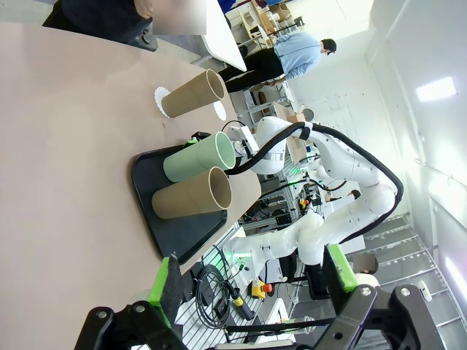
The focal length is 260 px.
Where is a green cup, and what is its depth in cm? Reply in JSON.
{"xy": [213, 151], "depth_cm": 55.6}
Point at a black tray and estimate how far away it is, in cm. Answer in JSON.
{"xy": [180, 236], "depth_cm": 61.4}
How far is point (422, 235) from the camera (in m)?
4.372
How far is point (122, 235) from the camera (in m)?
0.462
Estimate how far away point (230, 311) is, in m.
0.956
